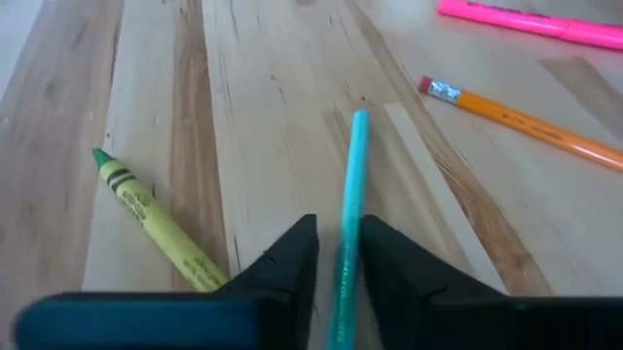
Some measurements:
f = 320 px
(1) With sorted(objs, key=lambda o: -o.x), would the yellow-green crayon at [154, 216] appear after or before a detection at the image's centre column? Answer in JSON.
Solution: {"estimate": "after"}
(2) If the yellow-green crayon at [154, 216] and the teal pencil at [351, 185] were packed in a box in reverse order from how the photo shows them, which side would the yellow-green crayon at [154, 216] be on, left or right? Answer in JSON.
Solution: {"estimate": "right"}
